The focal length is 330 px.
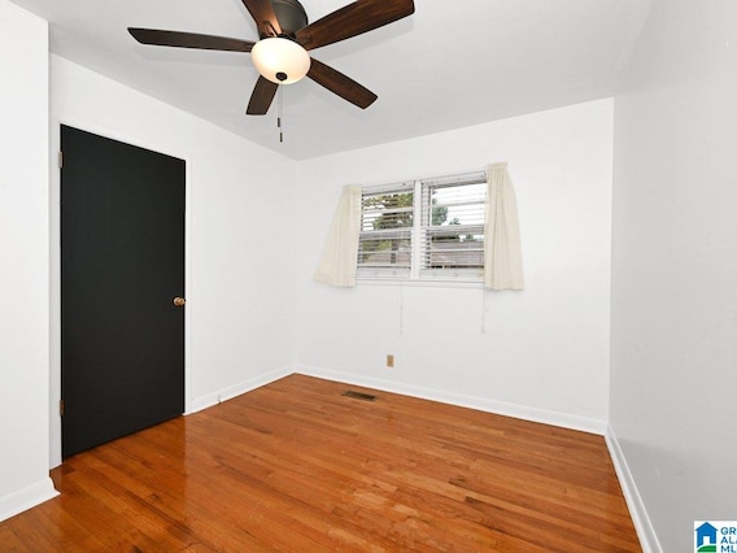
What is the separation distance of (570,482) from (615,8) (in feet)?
8.68

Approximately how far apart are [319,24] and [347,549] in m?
2.32

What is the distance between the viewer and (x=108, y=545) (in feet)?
4.87

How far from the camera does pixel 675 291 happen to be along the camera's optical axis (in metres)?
1.35

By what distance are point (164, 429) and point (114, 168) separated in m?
2.04

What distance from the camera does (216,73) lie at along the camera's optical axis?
2.26 meters

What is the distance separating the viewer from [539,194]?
2852 millimetres

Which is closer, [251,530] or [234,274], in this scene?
[251,530]

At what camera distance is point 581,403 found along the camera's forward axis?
270cm

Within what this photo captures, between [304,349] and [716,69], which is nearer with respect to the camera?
[716,69]

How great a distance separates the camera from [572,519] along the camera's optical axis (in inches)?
67.6

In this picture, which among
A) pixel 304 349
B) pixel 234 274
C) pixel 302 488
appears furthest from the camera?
pixel 304 349

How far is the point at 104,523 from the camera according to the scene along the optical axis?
1.62 metres

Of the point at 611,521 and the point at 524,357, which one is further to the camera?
the point at 524,357

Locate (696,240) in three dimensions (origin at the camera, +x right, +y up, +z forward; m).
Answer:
(1.15, 0.13, 1.18)

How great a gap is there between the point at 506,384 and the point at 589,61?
2491 mm

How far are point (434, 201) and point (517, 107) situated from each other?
1.05 metres

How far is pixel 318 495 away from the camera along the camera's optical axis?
6.12ft

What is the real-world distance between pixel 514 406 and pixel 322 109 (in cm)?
305

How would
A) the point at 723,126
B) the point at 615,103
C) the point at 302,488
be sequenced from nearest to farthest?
the point at 723,126 < the point at 302,488 < the point at 615,103

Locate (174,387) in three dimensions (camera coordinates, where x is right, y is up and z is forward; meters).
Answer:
(-1.66, -0.95, 2.78)

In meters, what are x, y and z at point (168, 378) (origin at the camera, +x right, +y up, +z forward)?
(-1.69, -0.85, 2.73)

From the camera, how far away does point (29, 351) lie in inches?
69.8
